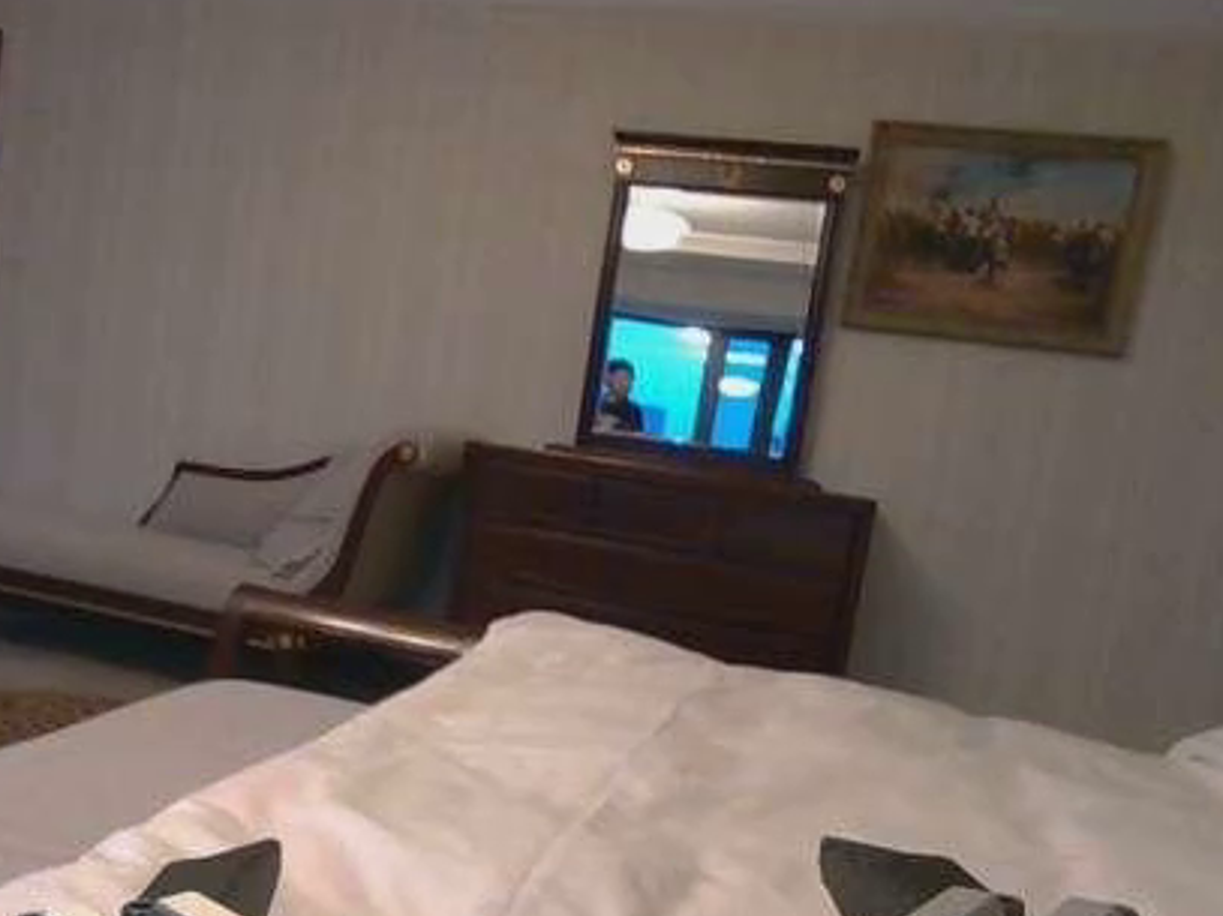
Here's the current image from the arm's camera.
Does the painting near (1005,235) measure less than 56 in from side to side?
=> yep
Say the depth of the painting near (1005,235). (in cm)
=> I'd estimate 334.0 cm.
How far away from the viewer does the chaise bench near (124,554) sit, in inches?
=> Depth: 136.2 in.
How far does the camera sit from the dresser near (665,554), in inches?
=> Close to 126.4 in.
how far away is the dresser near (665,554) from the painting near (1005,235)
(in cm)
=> About 134.5 cm apart.
